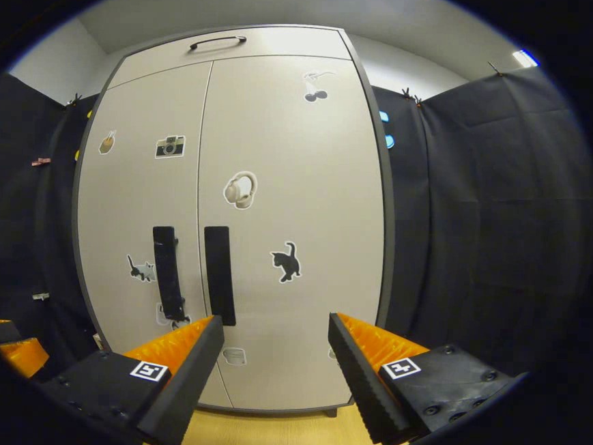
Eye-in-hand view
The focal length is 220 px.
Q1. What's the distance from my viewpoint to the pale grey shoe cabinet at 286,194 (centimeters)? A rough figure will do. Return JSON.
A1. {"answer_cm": 28}

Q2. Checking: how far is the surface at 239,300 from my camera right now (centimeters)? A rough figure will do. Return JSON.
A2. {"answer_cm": 28}

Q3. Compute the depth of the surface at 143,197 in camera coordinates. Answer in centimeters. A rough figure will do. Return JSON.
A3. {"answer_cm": 26}

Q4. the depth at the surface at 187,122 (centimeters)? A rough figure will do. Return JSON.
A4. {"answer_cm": 27}

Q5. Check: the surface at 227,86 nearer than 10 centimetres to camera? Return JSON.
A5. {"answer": false}

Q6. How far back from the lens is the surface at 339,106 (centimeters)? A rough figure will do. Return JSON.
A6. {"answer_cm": 28}

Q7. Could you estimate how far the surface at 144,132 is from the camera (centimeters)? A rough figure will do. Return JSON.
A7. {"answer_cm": 26}

